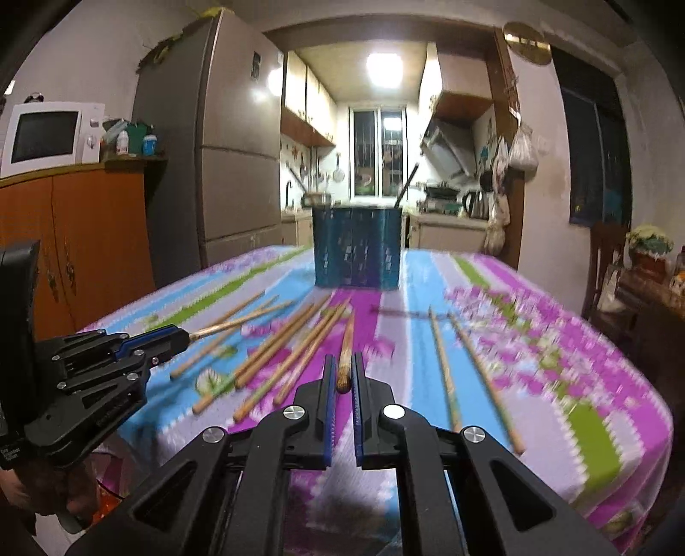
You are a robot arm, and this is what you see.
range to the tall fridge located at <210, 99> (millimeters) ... 677
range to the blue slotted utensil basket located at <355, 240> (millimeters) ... 414
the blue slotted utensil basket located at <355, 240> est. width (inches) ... 6
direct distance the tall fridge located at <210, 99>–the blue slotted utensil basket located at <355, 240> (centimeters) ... 83
